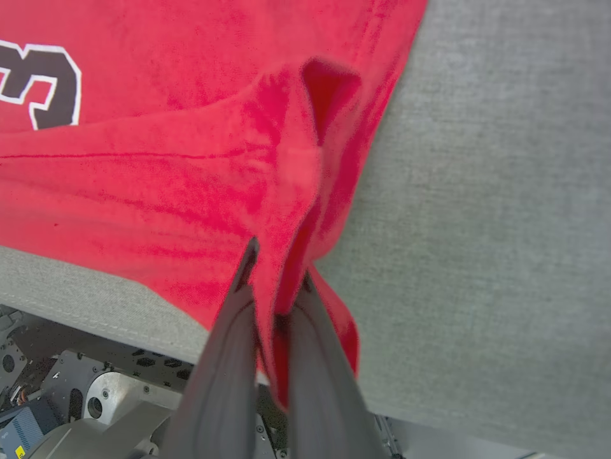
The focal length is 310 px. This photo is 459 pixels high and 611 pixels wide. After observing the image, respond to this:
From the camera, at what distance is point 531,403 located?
0.369 feet

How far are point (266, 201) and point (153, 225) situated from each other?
0.050m

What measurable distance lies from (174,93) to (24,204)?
0.091m

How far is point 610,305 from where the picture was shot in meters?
0.106

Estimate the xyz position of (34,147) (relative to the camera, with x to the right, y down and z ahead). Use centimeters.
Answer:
(-12.5, -3.8, 12.6)

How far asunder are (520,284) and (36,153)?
202 millimetres

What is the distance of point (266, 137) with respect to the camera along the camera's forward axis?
0.106 m

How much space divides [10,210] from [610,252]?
9.48 inches

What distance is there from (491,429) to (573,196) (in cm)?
8.5

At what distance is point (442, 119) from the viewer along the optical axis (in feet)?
0.352

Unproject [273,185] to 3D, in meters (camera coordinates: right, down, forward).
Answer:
(-0.012, -0.016, 0.109)

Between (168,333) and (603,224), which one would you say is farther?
(168,333)

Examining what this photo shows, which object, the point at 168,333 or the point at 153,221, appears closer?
the point at 153,221

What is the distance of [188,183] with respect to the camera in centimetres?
11.5

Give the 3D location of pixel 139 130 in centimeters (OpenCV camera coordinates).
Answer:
(-6.7, -4.0, 11.7)

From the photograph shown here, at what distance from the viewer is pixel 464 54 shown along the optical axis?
0.104 meters

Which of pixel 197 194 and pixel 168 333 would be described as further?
pixel 168 333

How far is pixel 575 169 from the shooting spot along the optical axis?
0.340ft

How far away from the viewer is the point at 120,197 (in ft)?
0.398

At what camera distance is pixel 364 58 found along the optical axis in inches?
4.11

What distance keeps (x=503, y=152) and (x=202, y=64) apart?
11.1 cm
